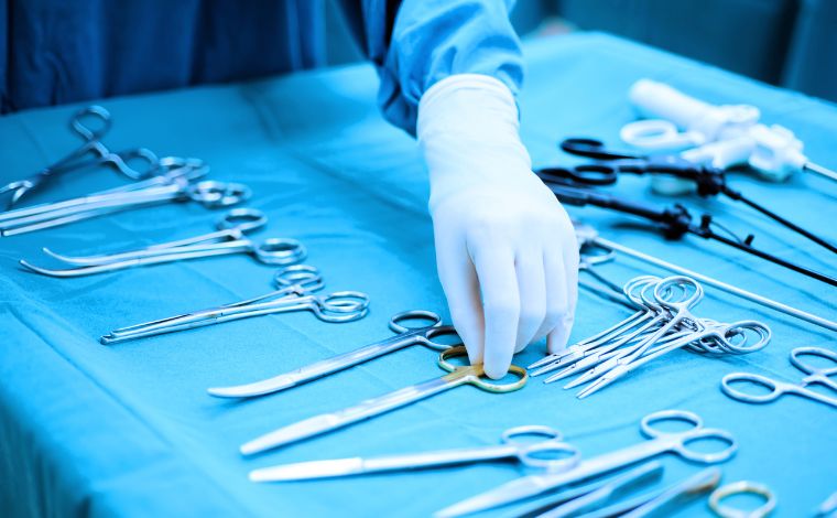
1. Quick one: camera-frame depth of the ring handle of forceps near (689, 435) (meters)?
Roughly 0.711 m
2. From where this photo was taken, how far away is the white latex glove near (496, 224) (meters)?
Roughly 0.780 m
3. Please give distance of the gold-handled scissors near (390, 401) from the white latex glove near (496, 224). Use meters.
Roughly 0.120 m
